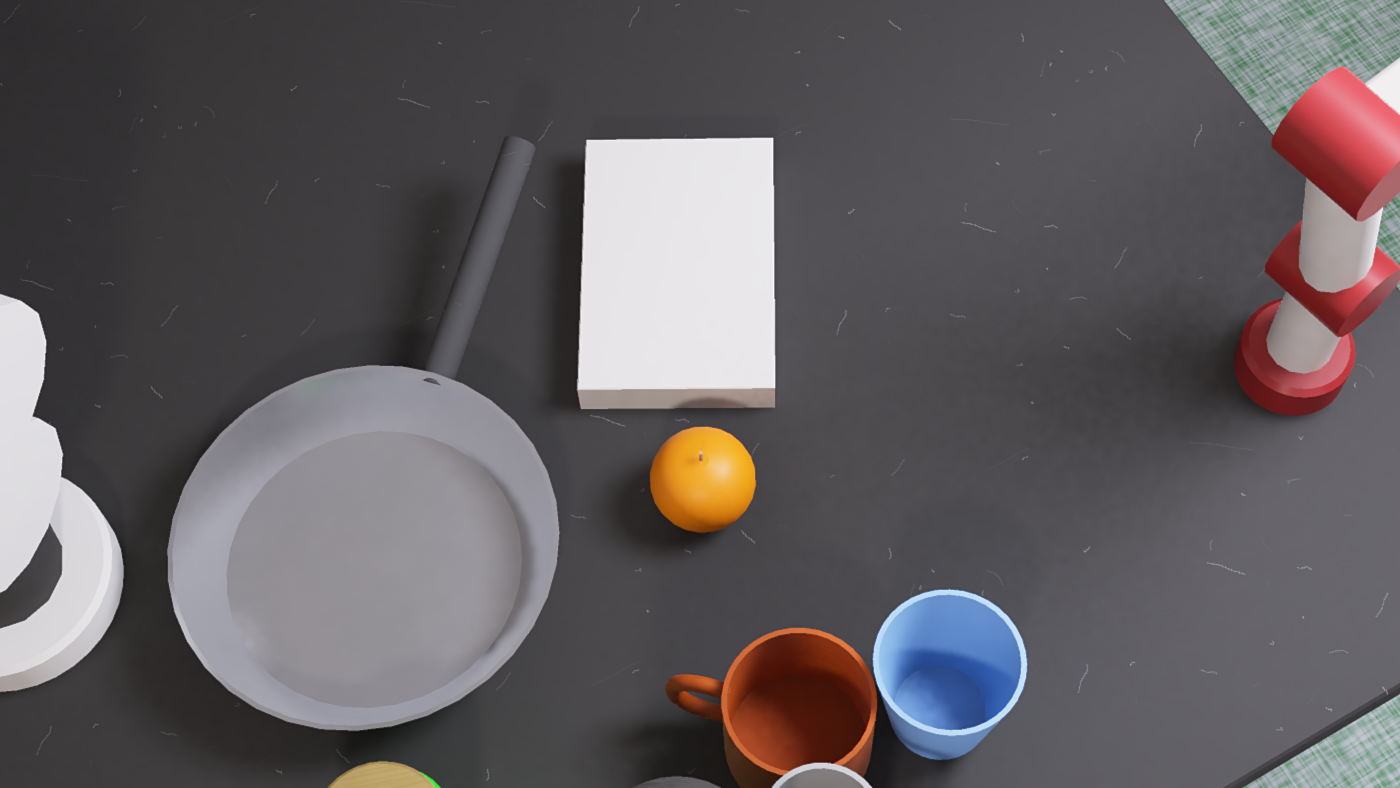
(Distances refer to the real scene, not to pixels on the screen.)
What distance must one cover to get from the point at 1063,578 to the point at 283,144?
0.609 metres

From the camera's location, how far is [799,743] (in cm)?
133.8

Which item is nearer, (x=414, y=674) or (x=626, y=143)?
(x=414, y=674)

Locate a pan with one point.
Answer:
(371, 527)

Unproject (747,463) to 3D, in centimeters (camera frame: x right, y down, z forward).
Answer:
(2.9, 4.3, 137.2)

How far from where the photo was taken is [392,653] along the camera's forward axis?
4.497 feet

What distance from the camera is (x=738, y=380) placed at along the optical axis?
1.415m

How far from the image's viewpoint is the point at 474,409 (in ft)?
4.612

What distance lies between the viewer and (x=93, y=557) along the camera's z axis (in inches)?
53.99

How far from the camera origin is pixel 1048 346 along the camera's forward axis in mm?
1453

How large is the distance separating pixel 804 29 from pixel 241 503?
51.3cm

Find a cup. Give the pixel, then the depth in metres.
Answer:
(948,671), 1.354 metres

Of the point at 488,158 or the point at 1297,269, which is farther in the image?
the point at 488,158

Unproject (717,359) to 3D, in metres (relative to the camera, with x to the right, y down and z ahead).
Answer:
(0.011, -0.022, 1.422)

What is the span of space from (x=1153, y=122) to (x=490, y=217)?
0.461m

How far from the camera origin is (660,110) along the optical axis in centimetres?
154.2

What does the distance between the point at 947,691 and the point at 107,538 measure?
526 millimetres

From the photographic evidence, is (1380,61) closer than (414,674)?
No

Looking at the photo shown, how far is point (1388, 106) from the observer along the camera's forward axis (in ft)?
3.680
